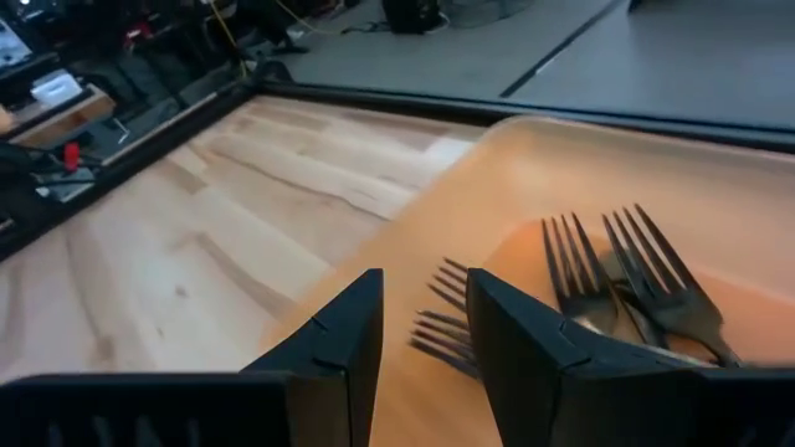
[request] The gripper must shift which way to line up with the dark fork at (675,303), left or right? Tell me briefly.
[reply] It's right for the dark fork at (675,303).
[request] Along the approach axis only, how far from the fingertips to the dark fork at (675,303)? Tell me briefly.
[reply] 58 millimetres along the approach axis.
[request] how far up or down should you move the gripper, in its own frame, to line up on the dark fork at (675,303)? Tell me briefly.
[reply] I'd say 41 millimetres down.
